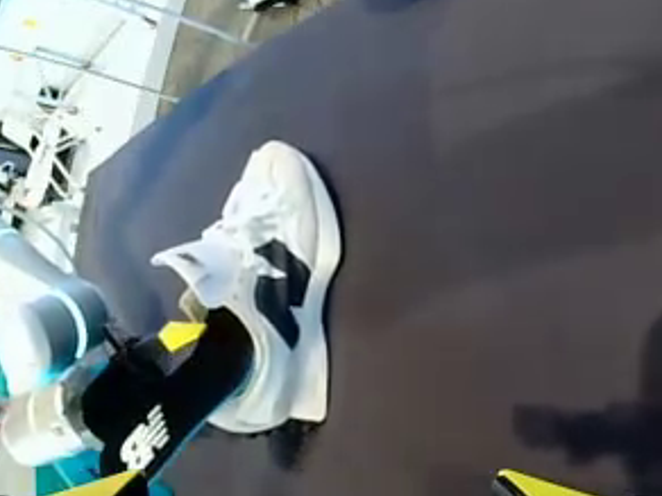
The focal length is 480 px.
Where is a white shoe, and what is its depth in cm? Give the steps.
Pixel: (264, 263)
Edges: (229, 195), (311, 421)
Size in the image = sqrt((311 - 229)**2 + (421 - 195)**2) = 240 px
Actual size ~ 22.6 cm
Distance = focal length * actual size / size in the image = 480 * 22.6 / 240 = 45.2 cm
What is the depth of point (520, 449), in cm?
30.9
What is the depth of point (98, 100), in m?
3.558
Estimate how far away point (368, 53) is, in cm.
46.6
